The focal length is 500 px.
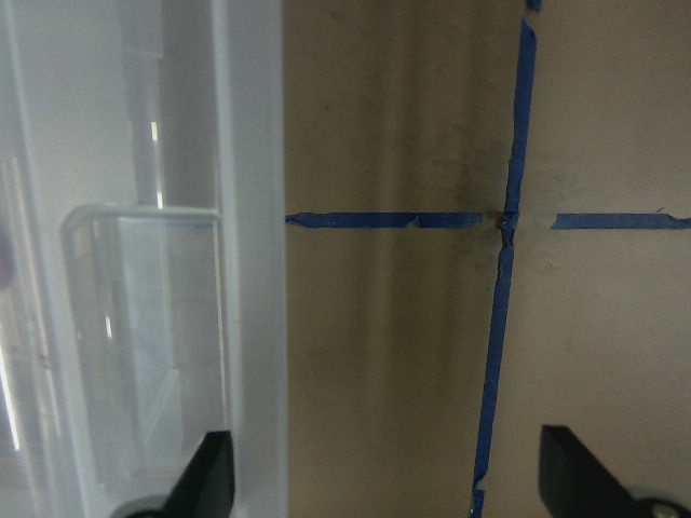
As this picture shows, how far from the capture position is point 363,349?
13.15 inches

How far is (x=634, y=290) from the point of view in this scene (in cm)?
32.9

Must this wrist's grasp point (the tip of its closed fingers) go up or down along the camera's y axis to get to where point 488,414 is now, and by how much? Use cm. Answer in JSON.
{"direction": "down", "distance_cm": 5.3}

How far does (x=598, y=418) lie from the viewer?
35.7cm

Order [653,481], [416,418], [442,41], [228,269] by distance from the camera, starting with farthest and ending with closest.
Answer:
[653,481], [416,418], [228,269], [442,41]

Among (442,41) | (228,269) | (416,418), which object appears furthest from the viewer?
(416,418)

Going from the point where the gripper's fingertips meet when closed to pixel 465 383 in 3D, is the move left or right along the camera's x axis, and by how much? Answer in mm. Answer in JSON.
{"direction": "right", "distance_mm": 68}

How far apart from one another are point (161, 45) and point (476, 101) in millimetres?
180

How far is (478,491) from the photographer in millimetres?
372

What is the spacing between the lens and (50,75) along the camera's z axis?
0.897ft

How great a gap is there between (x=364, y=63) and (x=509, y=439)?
0.275 metres

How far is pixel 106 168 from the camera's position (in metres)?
0.290

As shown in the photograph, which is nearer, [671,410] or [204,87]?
[204,87]

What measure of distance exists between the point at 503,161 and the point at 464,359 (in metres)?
0.134

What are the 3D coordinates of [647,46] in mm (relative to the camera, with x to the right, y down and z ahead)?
(170, -120, 285)

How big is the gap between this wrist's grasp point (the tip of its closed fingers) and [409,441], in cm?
21.2

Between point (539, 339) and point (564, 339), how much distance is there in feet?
0.056

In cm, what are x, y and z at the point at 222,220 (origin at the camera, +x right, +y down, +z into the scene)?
(-7.8, -2.1, 30.2)

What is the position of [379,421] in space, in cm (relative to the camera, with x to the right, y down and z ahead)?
(1.9, 11.7, 35.1)

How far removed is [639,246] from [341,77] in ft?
0.712

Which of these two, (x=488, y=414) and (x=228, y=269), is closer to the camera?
(x=228, y=269)

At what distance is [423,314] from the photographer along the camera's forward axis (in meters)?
0.328

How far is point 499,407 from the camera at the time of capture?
0.351 m

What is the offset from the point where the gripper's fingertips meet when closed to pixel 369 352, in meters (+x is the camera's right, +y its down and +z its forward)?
(0.001, 0.005, 0.175)

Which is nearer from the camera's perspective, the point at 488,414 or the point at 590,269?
the point at 590,269

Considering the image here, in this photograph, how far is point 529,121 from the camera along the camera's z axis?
295mm

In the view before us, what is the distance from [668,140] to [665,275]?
0.088m
